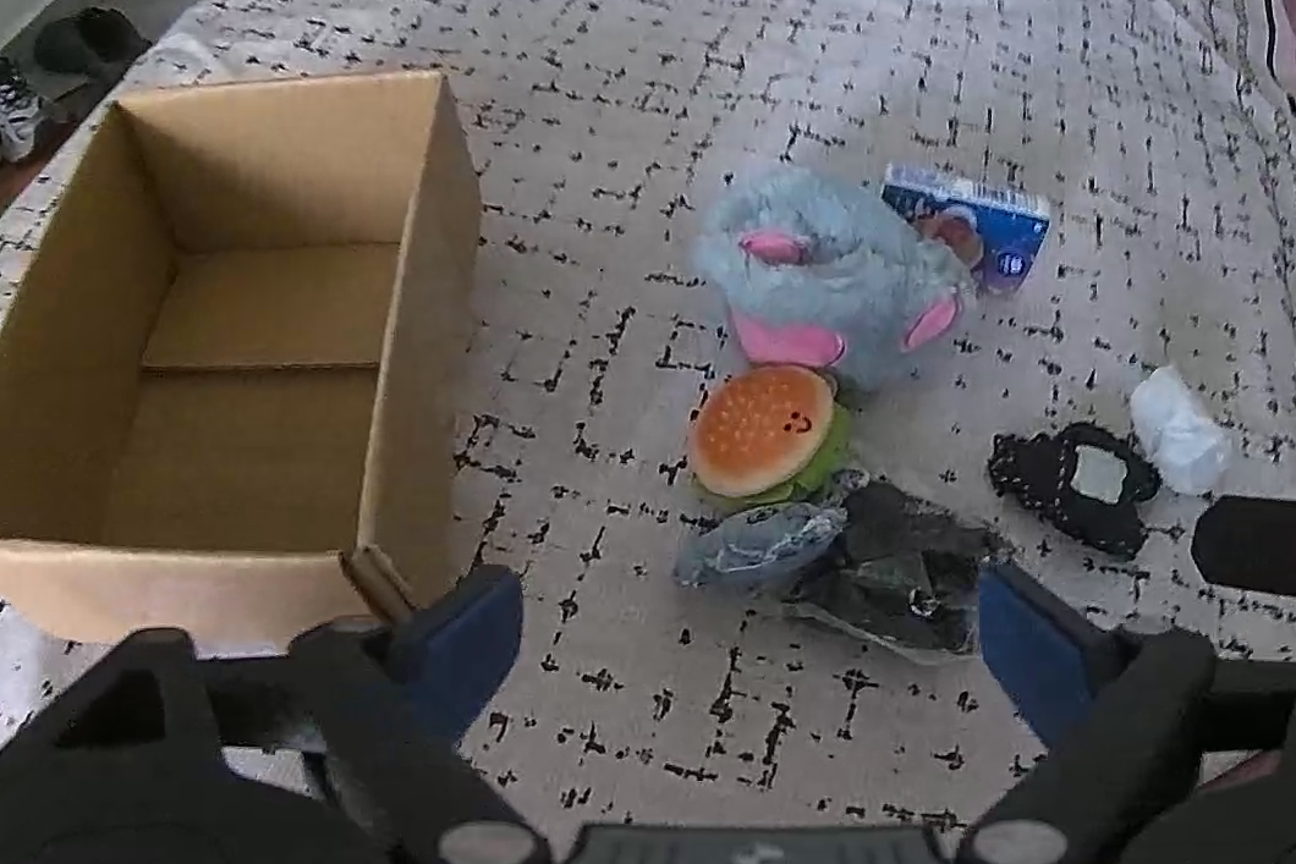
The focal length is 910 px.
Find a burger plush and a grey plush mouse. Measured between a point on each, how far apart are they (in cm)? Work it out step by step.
Burger plush: at (764, 435), depth ≈ 30.7 cm
Grey plush mouse: at (825, 282), depth ≈ 31.0 cm
Offset in the image plane ≈ 5.6 cm
Depth offset = 31.0 - 30.7 = 0.3 cm
Straight-line distance = √(offset in the image plane² + depth offset²) = √(5.6² + 0.3²) = 5.6 cm
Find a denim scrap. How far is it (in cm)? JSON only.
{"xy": [758, 549], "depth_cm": 26.4}
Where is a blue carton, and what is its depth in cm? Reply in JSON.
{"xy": [966, 227], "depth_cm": 36.2}
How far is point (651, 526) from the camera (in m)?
0.319
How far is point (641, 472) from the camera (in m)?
0.332
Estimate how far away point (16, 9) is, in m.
1.036
